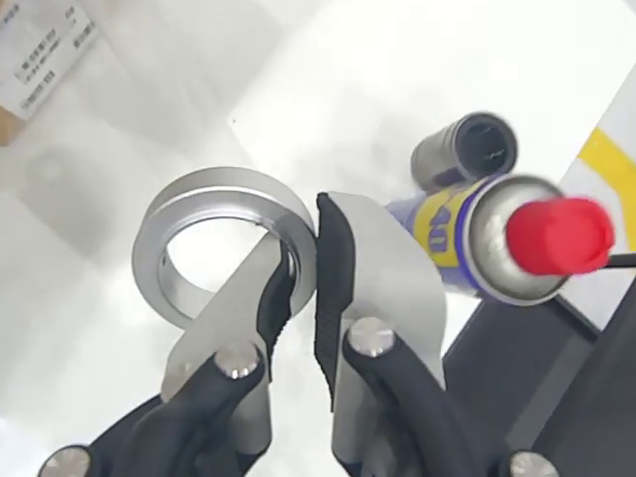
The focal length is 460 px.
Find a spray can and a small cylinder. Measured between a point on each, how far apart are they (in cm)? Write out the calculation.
Spray can: at (489, 233), depth ≈ 20.6 cm
Small cylinder: at (468, 145), depth ≈ 30.6 cm
Difference in the image plane ≈ 6.4 cm
Depth difference = 30.6 - 20.6 = 10.0 cm
Distance = √(difference in the image plane² + depth difference²) = √(6.4² + 10.0²) = 11.9 cm
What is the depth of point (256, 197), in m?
0.119
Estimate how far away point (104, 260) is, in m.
0.335
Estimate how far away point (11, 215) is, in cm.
32.4
